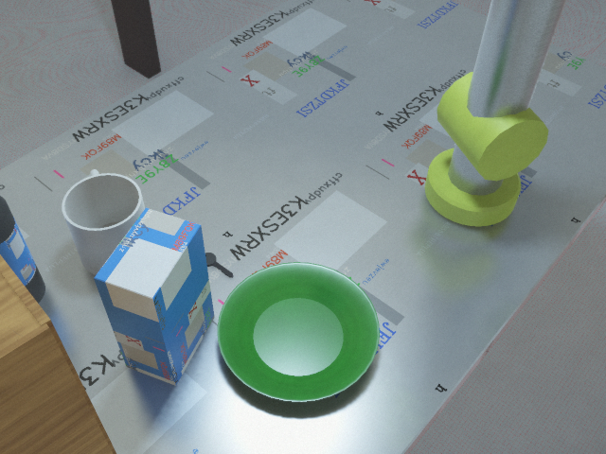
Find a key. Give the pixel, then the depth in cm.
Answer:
(213, 263), 79.7 cm

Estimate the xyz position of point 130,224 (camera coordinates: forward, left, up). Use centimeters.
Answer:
(73.5, 19.2, 0.3)

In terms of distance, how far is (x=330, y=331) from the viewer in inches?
29.03

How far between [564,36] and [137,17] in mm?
1473

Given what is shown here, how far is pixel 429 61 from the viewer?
108.0cm

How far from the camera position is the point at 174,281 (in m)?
0.607

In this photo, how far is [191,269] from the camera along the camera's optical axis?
63.9 cm

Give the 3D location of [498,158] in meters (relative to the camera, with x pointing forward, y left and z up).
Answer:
(0.763, -0.225, 0.079)

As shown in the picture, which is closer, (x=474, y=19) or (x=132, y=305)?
(x=132, y=305)

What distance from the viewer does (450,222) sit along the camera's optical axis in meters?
0.852

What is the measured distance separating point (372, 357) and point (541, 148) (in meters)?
0.321

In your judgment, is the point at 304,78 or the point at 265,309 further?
the point at 304,78

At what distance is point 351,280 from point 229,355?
0.165 metres

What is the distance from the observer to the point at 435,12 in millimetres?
1174

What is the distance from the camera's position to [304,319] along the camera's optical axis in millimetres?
747

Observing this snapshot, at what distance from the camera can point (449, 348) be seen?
731mm

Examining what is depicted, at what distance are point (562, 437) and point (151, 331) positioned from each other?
1080 millimetres

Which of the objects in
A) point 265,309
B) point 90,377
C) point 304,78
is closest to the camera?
point 90,377

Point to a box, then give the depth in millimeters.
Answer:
(158, 294), 581 millimeters
